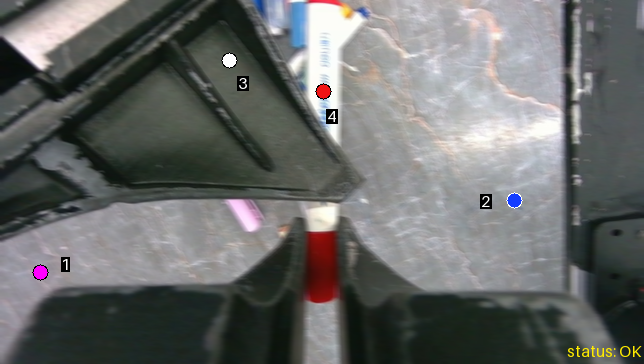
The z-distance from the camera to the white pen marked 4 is 11.6 centimeters.
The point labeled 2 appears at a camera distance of 27.0 centimeters.
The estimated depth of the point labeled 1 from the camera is 37.6 centimeters.
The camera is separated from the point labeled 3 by 10.0 centimeters.
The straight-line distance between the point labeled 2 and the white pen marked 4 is 22.4 centimeters.
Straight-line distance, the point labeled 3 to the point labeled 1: 43.3 centimeters.
